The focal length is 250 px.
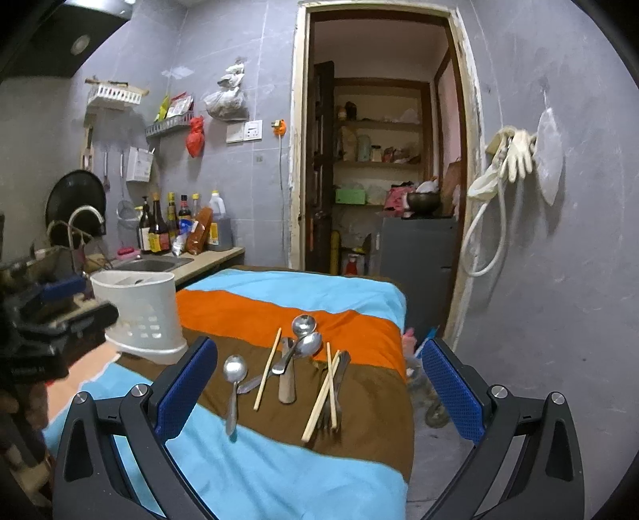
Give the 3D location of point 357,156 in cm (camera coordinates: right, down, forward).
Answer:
(36.3, -99.0, 203.2)

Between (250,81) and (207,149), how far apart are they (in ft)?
1.209

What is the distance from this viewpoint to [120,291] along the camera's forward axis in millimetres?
268

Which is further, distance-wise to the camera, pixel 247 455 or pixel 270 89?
pixel 270 89

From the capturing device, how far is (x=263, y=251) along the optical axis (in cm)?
103.1

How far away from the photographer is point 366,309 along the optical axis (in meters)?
0.500

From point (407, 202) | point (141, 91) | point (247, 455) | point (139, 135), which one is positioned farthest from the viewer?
point (407, 202)

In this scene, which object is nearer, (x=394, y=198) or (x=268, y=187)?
(x=268, y=187)

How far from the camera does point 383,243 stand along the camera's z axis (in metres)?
1.260

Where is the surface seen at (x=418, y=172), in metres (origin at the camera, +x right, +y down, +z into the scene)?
(0.905, -0.841, 1.946)

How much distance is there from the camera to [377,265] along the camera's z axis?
140.6 centimetres

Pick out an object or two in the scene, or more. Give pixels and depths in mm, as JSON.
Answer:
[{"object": "soft striped cloth", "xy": [280, 472], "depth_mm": 166}]

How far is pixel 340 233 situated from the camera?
2.010 m

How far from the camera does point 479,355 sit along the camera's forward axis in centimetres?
83.6

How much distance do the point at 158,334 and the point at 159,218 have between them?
79.9 centimetres

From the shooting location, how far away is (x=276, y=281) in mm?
607

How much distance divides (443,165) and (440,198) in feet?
1.692

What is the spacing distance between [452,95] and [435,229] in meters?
1.016
